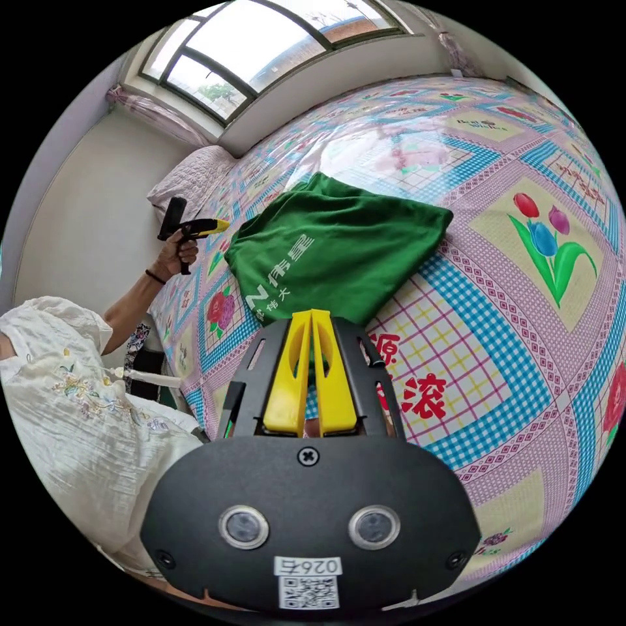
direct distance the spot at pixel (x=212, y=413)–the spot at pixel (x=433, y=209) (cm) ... 51.8
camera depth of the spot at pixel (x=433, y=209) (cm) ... 17.3
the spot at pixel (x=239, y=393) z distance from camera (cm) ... 7.0
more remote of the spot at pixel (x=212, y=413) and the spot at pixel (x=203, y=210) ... spot at pixel (x=203, y=210)
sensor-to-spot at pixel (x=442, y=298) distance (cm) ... 16.7
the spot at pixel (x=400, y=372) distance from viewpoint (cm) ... 17.1
